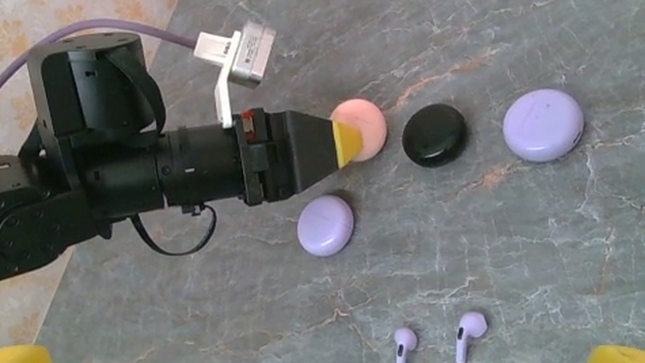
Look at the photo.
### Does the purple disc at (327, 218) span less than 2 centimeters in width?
no

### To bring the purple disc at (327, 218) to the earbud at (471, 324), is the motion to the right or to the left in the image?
right

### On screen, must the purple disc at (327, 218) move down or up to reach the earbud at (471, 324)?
down

